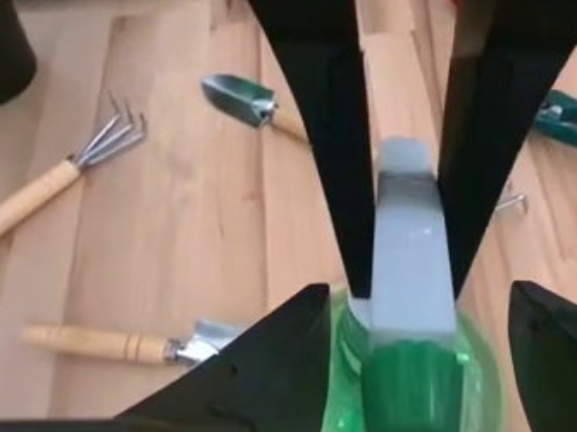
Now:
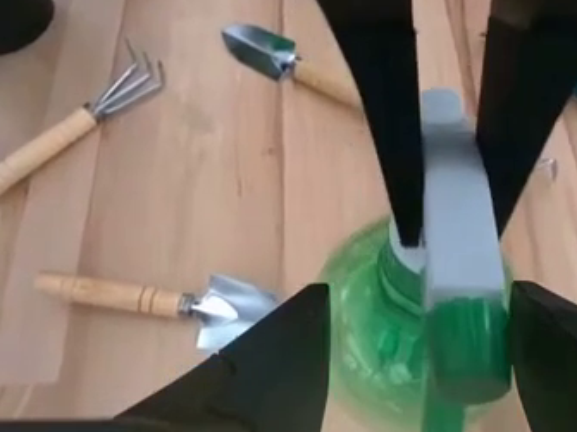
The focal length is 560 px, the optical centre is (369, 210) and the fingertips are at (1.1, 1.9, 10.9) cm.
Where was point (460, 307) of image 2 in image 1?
[402, 351]
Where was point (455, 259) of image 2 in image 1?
[400, 300]
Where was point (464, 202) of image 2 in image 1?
[417, 241]
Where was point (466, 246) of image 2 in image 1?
[413, 286]
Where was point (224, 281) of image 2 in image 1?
[209, 325]
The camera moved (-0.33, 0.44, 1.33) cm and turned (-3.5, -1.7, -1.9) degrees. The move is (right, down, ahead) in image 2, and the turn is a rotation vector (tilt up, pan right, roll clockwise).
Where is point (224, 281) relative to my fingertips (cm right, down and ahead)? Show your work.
Match in image 1: (209, 325)
Lens distortion: small
With the camera's turn undone = (209, 325) rotated by (3.5, 1.7, 1.9) degrees = (225, 284)
Disparity in y = 284 - 281 = 3 px, too small to triangulate
Depth by eye ~ 34.5 cm
Right of the camera = (x - centre x) * depth / focal length = (224 - 369) * 34.5 / 560 = -8.9 cm
Down from the camera = (y - centre y) * depth / focal length = (281 - 210) * 34.5 / 560 = 4.4 cm
Offset = (right, down, depth) - fingertips = (-8.9, 4.4, 34.5) - (1.1, 1.9, 10.9) = (-10.0, 2.5, 23.6) cm
Between the fingers? no
